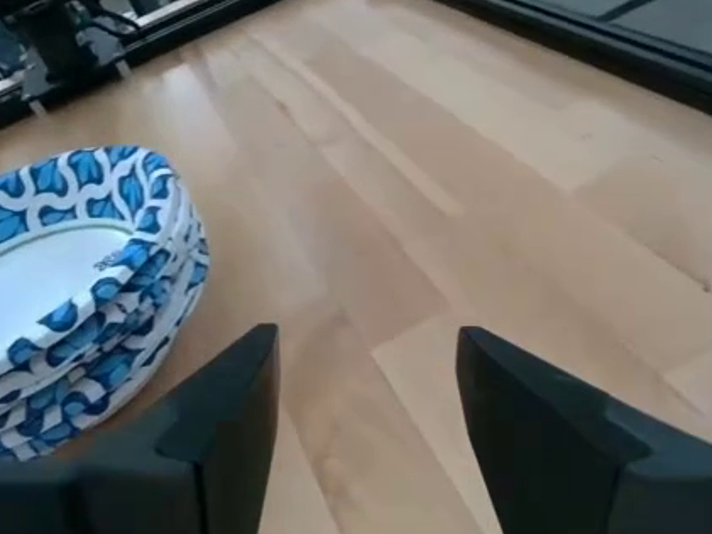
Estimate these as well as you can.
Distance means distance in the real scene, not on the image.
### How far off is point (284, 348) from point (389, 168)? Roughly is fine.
15cm

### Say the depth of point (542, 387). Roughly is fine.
8cm

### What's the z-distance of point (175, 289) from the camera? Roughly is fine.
25cm

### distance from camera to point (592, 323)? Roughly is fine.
26cm

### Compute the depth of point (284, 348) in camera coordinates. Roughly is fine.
29cm

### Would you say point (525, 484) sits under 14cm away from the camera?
yes

